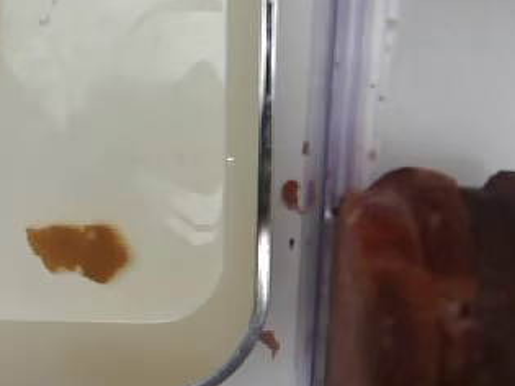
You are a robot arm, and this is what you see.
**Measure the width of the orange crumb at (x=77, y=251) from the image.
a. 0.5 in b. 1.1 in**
a. 0.5 in

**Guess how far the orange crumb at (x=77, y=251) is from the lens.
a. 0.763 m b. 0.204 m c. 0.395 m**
b. 0.204 m

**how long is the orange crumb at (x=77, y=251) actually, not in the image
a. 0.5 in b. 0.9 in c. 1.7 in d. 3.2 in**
b. 0.9 in

